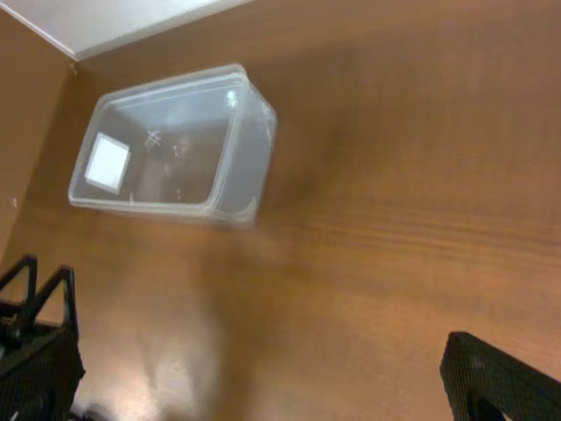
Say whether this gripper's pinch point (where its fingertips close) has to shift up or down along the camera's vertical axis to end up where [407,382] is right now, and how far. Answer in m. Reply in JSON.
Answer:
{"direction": "down", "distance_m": 0.126}

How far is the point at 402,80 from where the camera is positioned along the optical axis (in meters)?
0.46

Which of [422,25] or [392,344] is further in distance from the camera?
[422,25]

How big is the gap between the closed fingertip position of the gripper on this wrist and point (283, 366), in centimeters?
35.7

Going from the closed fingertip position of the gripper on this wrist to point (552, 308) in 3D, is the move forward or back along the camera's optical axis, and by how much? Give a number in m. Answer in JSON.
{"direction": "forward", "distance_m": 0.228}

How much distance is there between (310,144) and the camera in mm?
500

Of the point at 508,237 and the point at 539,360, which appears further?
the point at 508,237

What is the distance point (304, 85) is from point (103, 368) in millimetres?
522

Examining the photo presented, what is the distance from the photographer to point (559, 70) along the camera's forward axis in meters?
0.38

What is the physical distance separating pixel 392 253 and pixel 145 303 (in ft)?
1.22

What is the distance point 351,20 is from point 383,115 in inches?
6.66

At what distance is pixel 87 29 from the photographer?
2.880ft

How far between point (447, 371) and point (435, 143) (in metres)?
0.36

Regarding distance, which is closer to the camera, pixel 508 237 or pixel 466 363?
pixel 466 363

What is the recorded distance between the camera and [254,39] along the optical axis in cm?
62.5

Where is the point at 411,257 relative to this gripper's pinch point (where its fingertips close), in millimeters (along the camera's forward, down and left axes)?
(296, 13, -138)

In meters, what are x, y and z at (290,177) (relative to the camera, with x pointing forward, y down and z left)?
(0.499, -0.044, -0.012)

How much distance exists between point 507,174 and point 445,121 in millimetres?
87

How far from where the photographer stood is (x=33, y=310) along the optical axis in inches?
14.04

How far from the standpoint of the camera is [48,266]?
0.74 metres

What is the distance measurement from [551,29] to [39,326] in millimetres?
594

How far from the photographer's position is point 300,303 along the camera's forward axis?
436mm

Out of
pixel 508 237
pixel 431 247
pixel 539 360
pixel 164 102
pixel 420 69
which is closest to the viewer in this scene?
pixel 539 360

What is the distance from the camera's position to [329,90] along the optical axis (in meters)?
0.51

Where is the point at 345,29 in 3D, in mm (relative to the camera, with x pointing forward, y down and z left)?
(531, -251, -89)

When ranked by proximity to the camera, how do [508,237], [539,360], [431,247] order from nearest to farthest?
[539,360]
[508,237]
[431,247]

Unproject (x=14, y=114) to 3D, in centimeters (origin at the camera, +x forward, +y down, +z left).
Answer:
(89.1, -23.9, 65.8)
